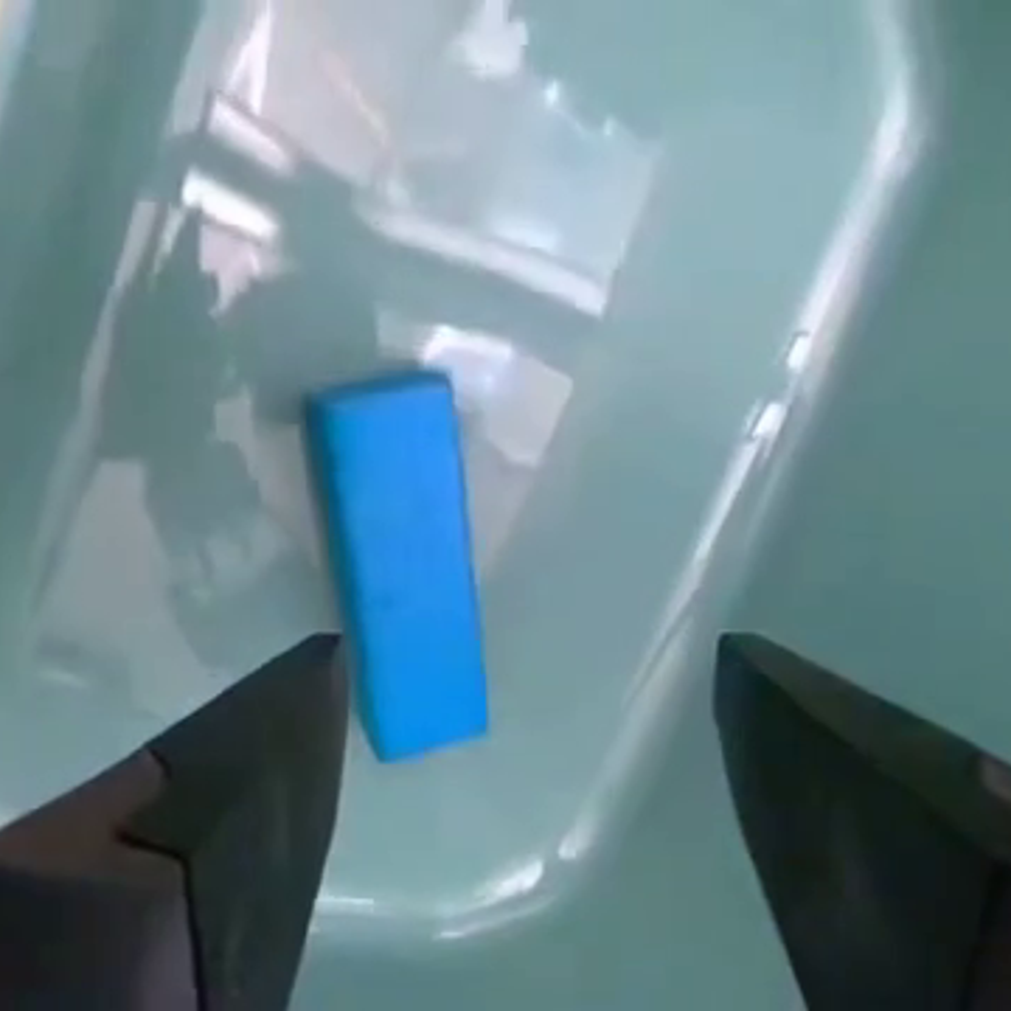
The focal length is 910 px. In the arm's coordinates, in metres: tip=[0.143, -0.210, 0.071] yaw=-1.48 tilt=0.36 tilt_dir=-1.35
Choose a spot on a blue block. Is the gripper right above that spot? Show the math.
Blue block: at (388, 461)
Going straight down, the gripper lands at: (388, 514)
Offset right in the picture ~ 0.000 m
Offset up in the picture ~ 0.009 m
Picture right, in the arm's axes = (cos(yaw), sin(yaw)) = (cos(-1.48), sin(-1.48)) = (0.091, -0.996)
Picture up, in the arm's axes = (-sin(yaw), cos(yaw)) = (0.996, 0.091)
Move = offset right * picture right + offset up * picture up = 0.000 * (0.091, -0.996) + 0.009 * (0.996, 0.091) = (0.009, 0.001) m
Goal = tip + move = (0.143, -0.210) + (0.009, 0.001) = (0.152, -0.209) m
Length of the move = sqrt(0.009**2 + 0.001**2) = 0.009 m
Lined up (within 0.02 m)? 0.009 < 0.02, so yes
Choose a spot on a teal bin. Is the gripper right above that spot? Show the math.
Teal bin: at (855, 271)
Going straight down, the gripper lands at: (388, 514)
Offset right in the picture ~ 0.115 m
Offset up in the picture ~ 0.040 m
Picture right, in the arm's axes = (cos(yaw), sin(yaw)) = (cos(-1.48), sin(-1.48)) = (0.091, -0.996)
Picture up, in the arm's axes = (-sin(yaw), cos(yaw)) = (0.996, 0.091)
Move = offset right * picture right + offset up * picture up = 0.115 * (0.091, -0.996) + 0.040 * (0.996, 0.091) = (0.050, -0.111) m
Goal = tip + move = (0.143, -0.210) + (0.050, -0.111) = (0.193, -0.321) m
Length of the move = sqrt(0.050**2 + (-0.111)**2) = 0.122 m
Lined up (within 0.02 m)? 0.122 >= 0.02, so no
